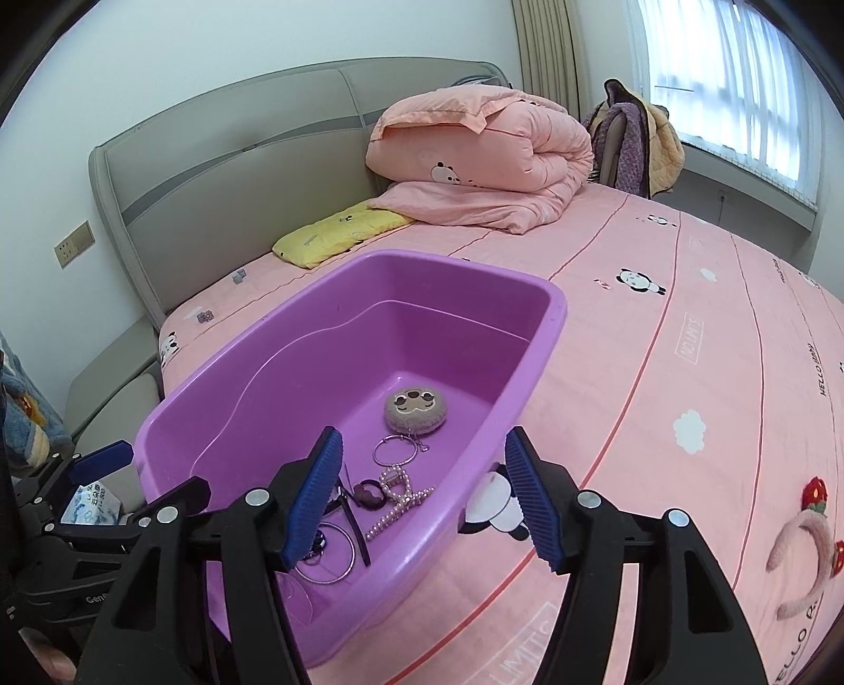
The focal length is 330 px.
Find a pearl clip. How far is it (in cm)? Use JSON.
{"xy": [401, 498], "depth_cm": 32.2}
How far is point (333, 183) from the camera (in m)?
0.973
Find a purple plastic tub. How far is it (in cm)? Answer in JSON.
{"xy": [533, 364], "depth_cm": 21.1}
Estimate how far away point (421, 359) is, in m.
0.449
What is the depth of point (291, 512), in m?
0.078
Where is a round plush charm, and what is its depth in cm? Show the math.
Position in the image: (415, 410)
Edges: (384, 410), (446, 413)
Span in the image = sqrt((446 - 384)**2 + (413 - 410)**2) = 62 px
Actual span ~ 7.6 cm
Distance from the camera = focal length * actual span / span in the image = 330 * 7.6 / 62 = 40.5 cm
